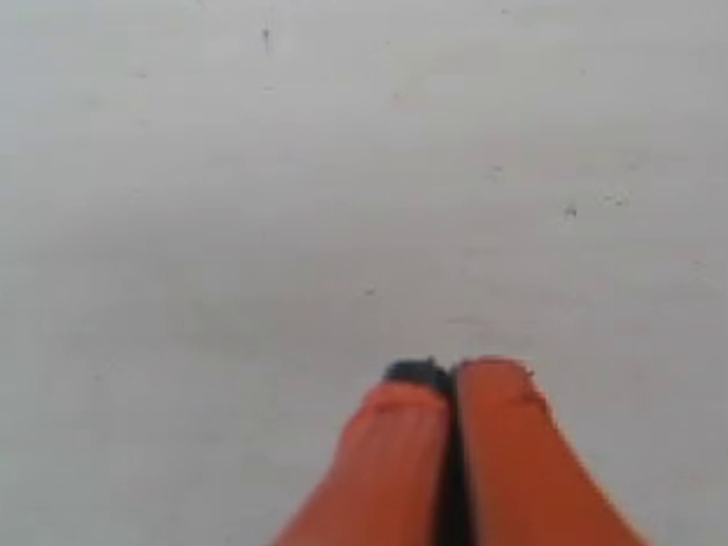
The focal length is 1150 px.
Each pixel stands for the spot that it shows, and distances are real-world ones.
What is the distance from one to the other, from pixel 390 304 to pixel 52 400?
0.108m

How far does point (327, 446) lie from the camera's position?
34.4cm

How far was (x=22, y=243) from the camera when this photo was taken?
1.395 ft

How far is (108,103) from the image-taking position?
486 mm

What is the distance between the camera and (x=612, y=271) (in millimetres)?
384

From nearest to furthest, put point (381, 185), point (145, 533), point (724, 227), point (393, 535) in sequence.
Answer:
1. point (393, 535)
2. point (145, 533)
3. point (724, 227)
4. point (381, 185)

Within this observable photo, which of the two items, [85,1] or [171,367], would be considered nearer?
[171,367]

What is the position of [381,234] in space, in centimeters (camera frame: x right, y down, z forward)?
(0.6, -1.4, 41.0)

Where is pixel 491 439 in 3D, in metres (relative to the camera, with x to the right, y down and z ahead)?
(0.011, 0.014, 0.099)

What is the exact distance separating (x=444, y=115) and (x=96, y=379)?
172 mm

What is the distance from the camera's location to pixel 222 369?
0.370 meters

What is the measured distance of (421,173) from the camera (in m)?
0.433

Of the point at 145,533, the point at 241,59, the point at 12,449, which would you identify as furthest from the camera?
the point at 241,59

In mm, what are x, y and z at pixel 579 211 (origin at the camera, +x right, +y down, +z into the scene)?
(77, -22, 408)

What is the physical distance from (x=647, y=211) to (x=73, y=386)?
20.1 cm

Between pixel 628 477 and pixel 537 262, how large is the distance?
3.55 inches

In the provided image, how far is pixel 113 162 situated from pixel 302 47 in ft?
0.336

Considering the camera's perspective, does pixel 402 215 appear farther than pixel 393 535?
Yes

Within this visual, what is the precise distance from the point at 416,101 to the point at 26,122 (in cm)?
15.9

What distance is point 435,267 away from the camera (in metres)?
0.394

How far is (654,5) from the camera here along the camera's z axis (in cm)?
50.7

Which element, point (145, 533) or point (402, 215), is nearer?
point (145, 533)

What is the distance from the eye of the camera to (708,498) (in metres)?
0.317
